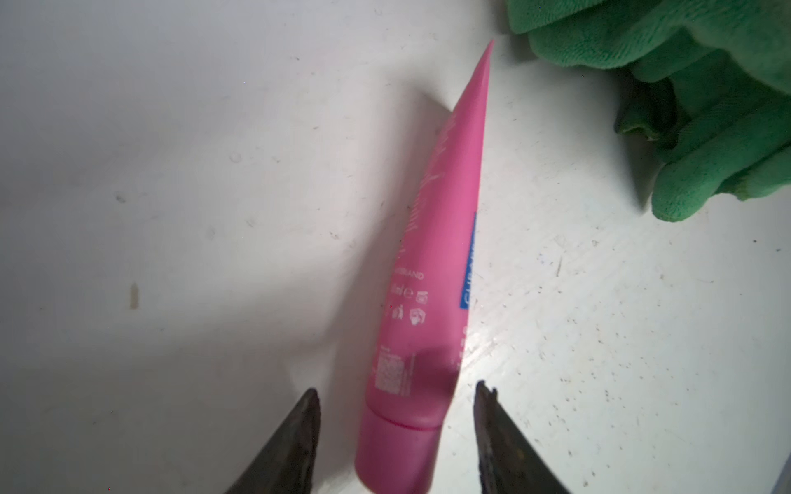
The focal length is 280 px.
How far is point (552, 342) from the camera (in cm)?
14.1
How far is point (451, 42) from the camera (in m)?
0.142
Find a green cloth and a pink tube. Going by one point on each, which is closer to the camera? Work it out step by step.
Green cloth: pixel (701, 117), depth ≈ 14.8 cm
Pink tube: pixel (427, 307), depth ≈ 9.5 cm
Depths: 9.5 < 14.8
Closer to the camera: pink tube
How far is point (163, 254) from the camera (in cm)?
9.6
